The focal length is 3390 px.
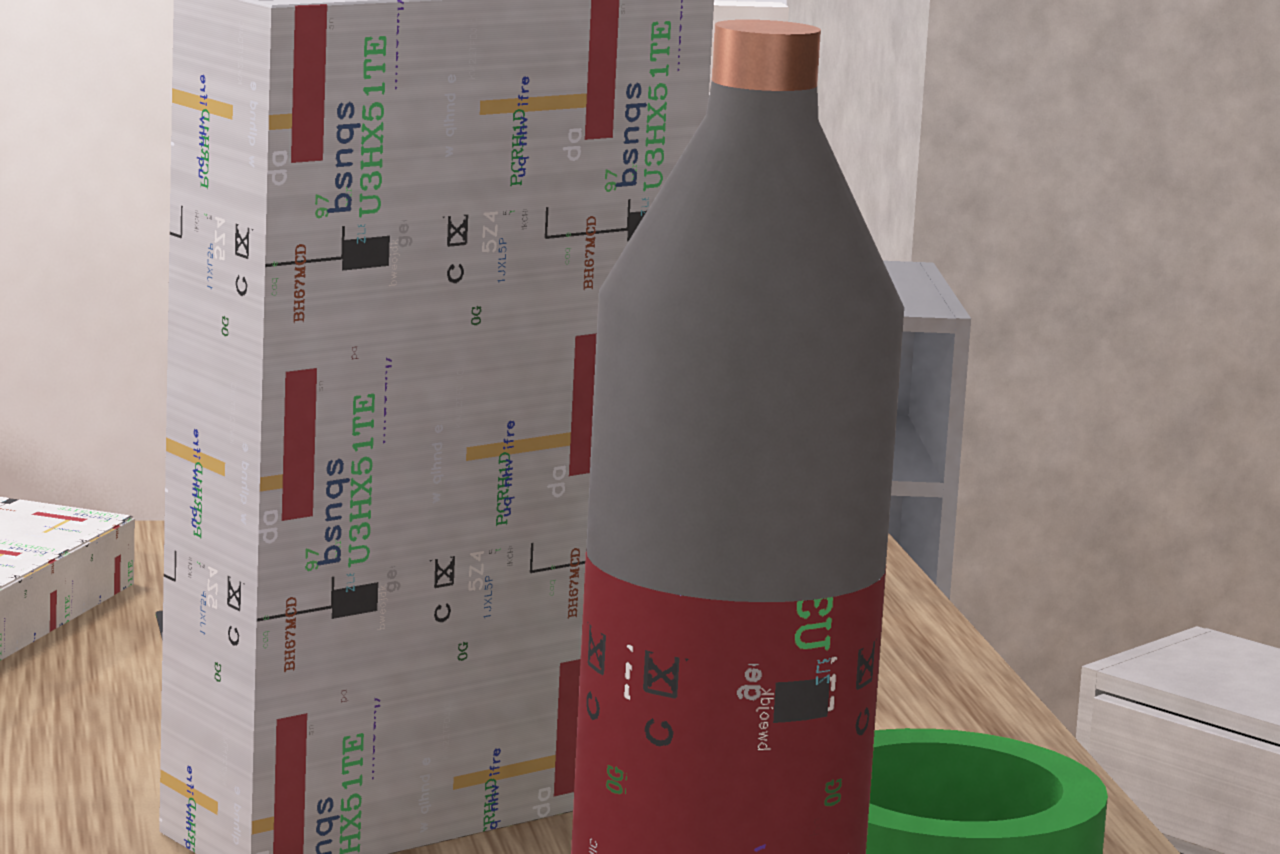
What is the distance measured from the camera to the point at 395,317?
1.12 m

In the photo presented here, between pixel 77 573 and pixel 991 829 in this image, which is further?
pixel 77 573

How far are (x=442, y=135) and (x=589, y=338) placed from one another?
100 mm

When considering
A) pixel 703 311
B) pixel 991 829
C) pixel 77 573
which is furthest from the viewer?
pixel 77 573

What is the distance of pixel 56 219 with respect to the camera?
1810 mm

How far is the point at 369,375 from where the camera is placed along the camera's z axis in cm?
112.0

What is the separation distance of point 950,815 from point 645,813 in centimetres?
22.8

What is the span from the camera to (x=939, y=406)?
113.67 inches

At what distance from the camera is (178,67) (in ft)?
3.65

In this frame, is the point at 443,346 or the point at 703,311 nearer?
the point at 703,311

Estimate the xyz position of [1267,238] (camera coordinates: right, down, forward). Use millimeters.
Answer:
(685, -206, 3705)

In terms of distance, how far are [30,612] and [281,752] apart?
10.82 inches

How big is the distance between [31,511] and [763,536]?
23.09 inches

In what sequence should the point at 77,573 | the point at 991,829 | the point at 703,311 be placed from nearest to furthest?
the point at 703,311, the point at 991,829, the point at 77,573

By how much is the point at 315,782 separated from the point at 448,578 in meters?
0.08

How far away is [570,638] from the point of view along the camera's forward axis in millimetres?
1201

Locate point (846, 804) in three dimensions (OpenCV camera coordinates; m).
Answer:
(0.060, 0.110, 0.985)

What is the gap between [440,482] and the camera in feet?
3.77

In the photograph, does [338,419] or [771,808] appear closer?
[771,808]

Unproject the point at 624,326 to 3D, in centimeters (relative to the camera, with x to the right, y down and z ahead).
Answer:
(-0.4, -2.8, 95.2)

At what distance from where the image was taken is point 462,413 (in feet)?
3.77

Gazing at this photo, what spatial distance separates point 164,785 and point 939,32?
251.1 cm

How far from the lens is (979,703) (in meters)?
1.36
